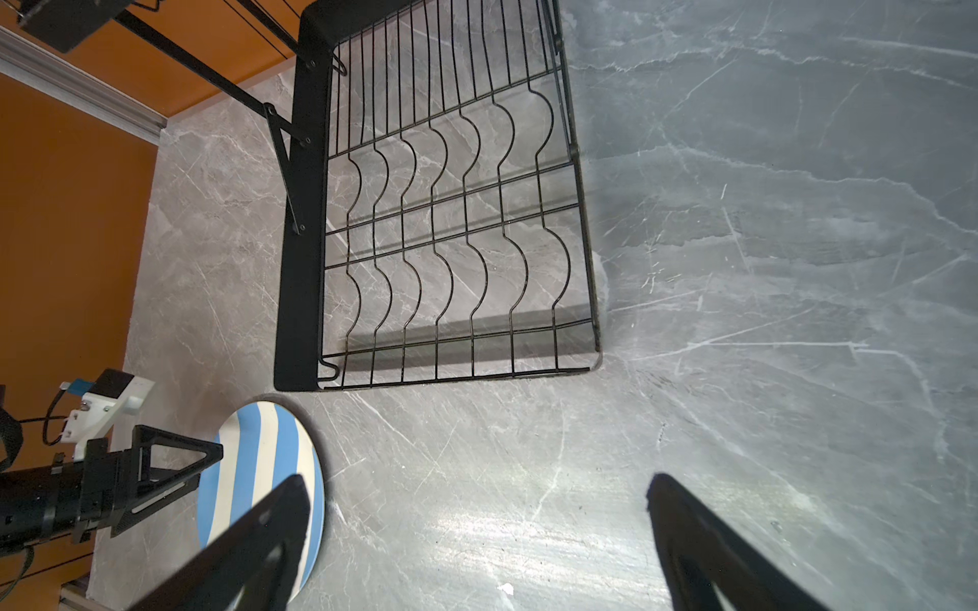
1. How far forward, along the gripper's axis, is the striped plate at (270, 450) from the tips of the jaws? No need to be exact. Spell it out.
two hundred twenty millimetres
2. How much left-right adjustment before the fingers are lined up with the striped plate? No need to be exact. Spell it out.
two hundred forty-six millimetres to the left
